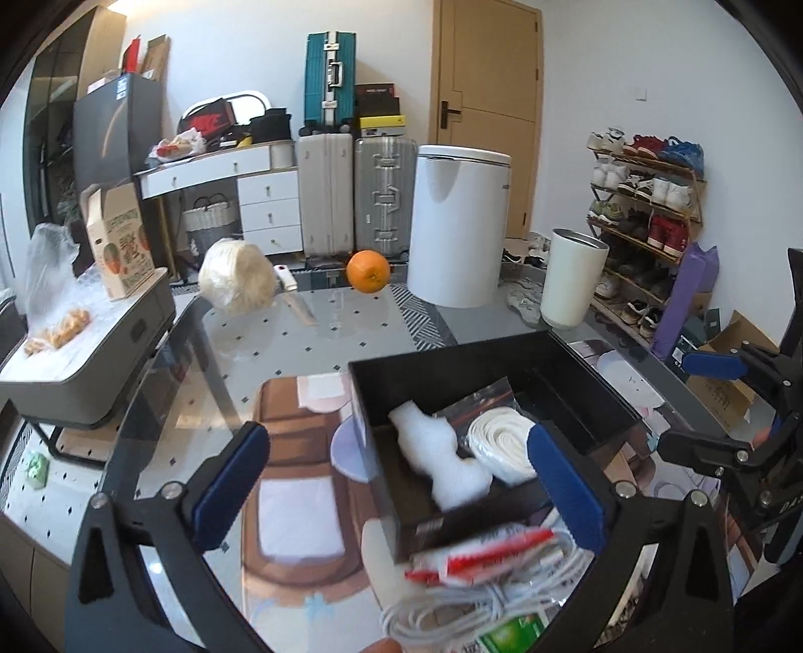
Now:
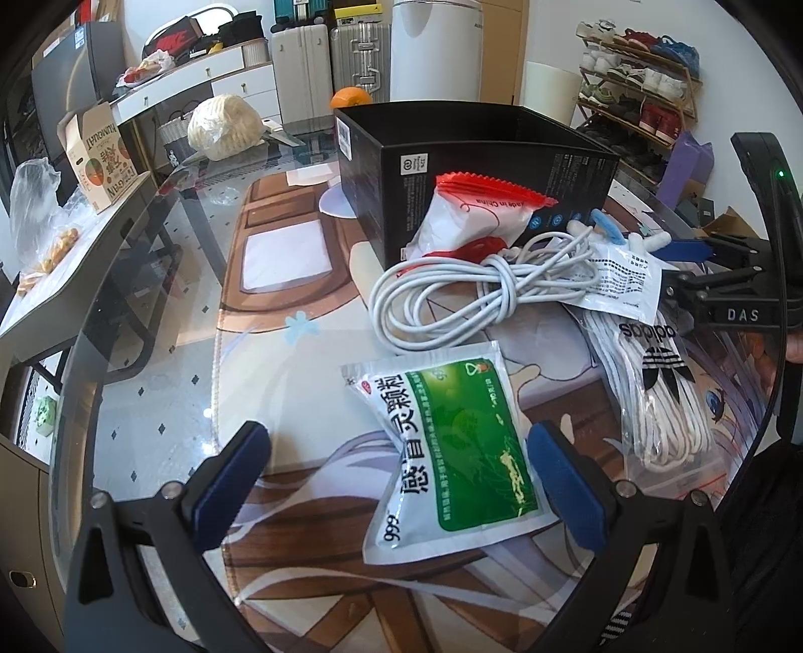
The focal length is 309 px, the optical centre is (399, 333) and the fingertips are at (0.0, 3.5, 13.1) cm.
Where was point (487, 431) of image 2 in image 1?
out of view
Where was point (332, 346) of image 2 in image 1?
[347, 629]
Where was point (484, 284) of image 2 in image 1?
[477, 601]
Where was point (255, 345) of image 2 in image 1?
[277, 617]
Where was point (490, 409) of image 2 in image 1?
out of view
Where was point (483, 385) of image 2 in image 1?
out of view
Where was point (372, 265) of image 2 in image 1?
[383, 554]
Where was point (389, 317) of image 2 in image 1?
[396, 626]
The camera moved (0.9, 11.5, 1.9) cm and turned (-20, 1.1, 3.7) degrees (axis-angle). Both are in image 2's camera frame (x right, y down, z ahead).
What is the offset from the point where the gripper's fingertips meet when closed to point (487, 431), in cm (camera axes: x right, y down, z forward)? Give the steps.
In image 1: out of view, so can't triangulate
Estimated depth: about 10.6 cm
Right of the camera: about 3.2 cm
Down from the camera: about 3.6 cm
Offset = (right, down, depth) - fingertips = (3.2, 3.6, 10.6) - (0.0, 3.5, 13.1) = (3.2, 0.1, -2.5) cm
Between the fingers? maybe
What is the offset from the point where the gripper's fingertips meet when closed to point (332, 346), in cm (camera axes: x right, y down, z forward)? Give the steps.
In image 1: (347, 629)
Lens distortion: too large to triangulate
Estimated depth: about 14.2 cm
Right of the camera = (x - centre x) * depth / focal length = (332 - 399) * 14.2 / 309 = -3.1 cm
Down from the camera = (y - centre y) * depth / focal length = (346 - 333) * 14.2 / 309 = 0.6 cm
Offset = (right, down, depth) - fingertips = (-3.1, 0.6, 14.2) - (0.0, 3.5, 13.1) = (-3.1, -2.9, 1.1) cm
Between the fingers? no
